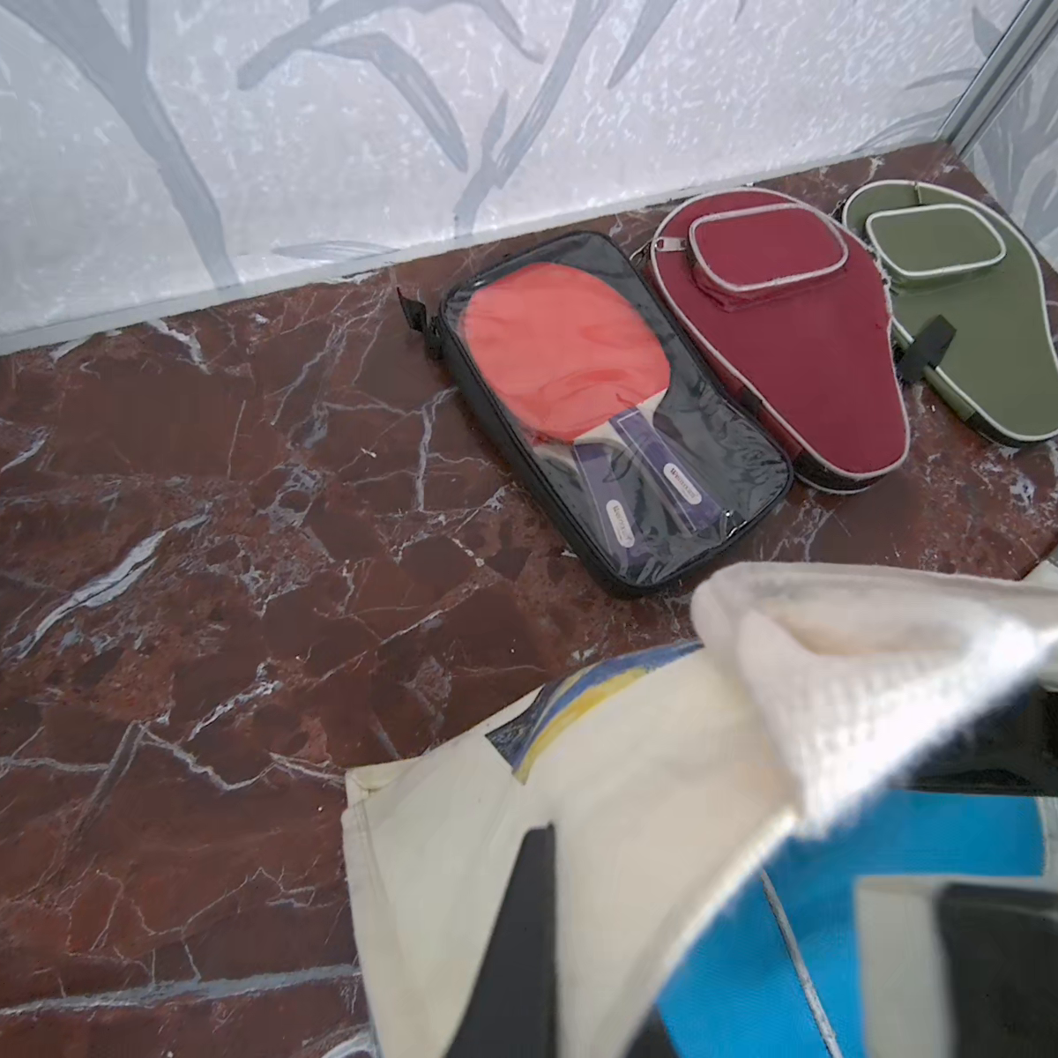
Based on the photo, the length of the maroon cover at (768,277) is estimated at 27.8 centimeters.
